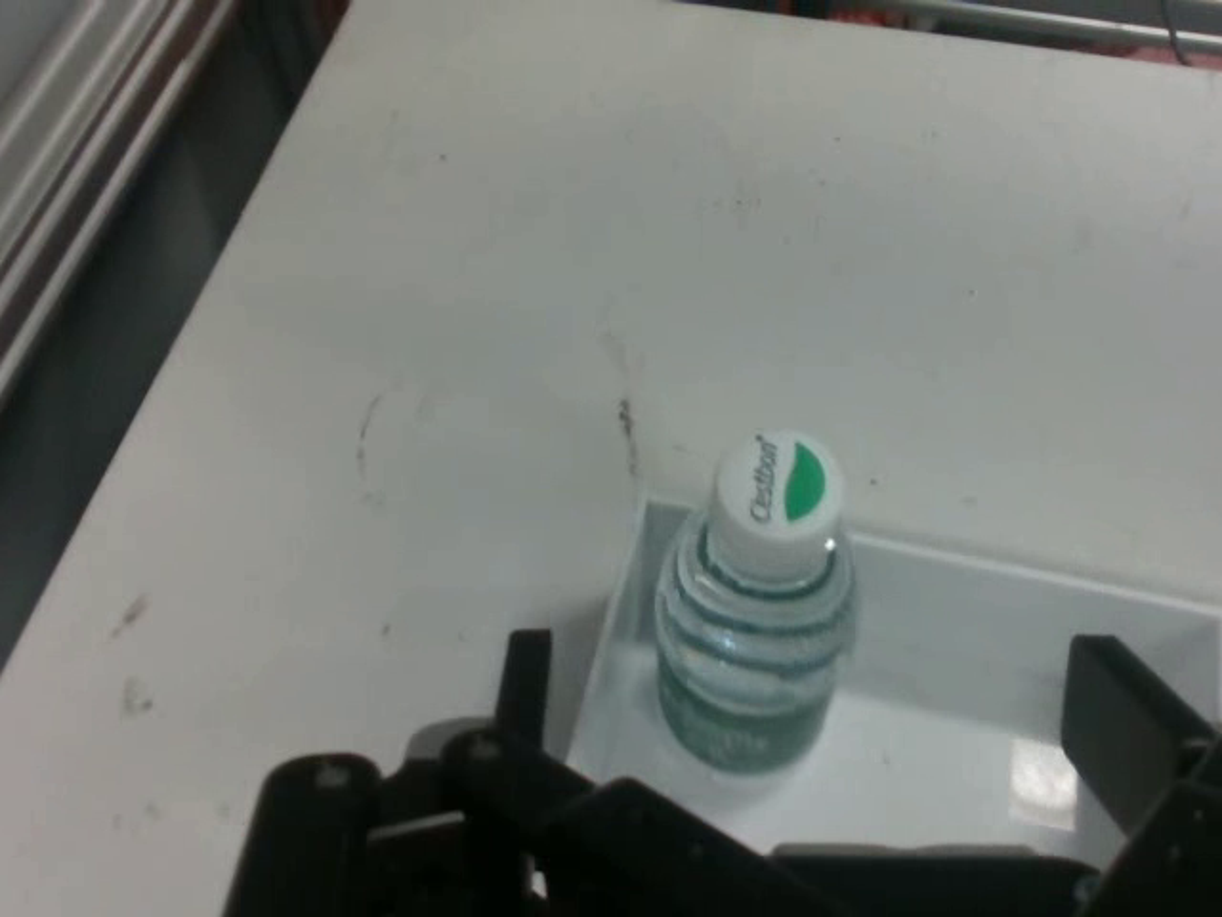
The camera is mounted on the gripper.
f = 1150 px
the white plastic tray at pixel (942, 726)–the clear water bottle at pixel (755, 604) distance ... 17.5 centimeters
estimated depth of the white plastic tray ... 43.9 centimeters
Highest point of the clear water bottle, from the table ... 19.0 centimeters
